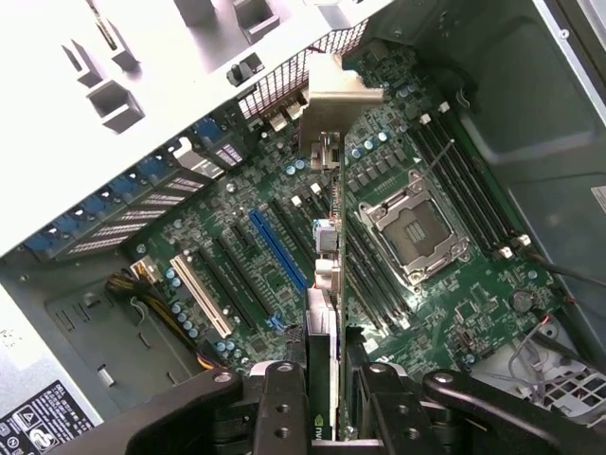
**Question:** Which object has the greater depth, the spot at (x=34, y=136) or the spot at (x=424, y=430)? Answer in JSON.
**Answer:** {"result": "spot at (x=34, y=136)"}

